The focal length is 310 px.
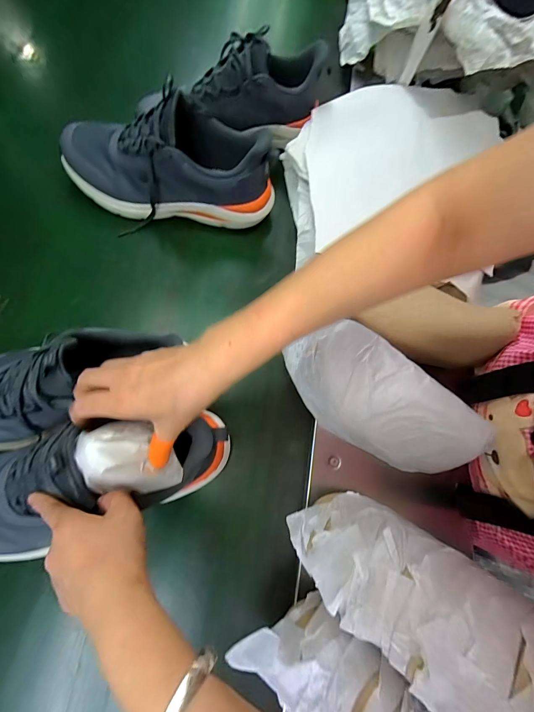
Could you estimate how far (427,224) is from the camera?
215 millimetres

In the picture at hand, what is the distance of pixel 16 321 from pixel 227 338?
1.309 feet

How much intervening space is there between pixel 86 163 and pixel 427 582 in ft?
2.15

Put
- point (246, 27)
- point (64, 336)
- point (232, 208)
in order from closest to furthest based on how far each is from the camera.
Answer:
point (64, 336) → point (232, 208) → point (246, 27)

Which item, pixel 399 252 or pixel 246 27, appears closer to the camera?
pixel 399 252

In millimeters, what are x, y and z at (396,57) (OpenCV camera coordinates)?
(249, -574, 606)

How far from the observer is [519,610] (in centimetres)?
24.9

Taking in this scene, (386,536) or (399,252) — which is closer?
(399,252)

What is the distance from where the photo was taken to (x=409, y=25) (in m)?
0.55

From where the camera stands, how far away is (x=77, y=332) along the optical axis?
0.34 meters

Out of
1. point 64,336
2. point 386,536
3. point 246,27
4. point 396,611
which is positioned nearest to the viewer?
point 396,611

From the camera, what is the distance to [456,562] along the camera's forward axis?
11.38 inches

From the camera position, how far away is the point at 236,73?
0.47 meters

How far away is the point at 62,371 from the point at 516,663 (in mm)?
419

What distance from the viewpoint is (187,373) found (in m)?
0.25

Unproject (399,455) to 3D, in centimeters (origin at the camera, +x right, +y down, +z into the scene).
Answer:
(16.4, 12.4, 39.0)

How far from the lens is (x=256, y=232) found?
0.53 metres

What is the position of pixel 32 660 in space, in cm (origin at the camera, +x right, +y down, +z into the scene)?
(-26.9, 34.8, 36.0)

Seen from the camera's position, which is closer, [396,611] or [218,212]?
[396,611]

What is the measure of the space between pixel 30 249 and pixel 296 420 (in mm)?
488

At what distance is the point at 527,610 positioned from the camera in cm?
25.5

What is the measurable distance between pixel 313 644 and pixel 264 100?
0.70 metres

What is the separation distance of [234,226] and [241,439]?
0.35 m
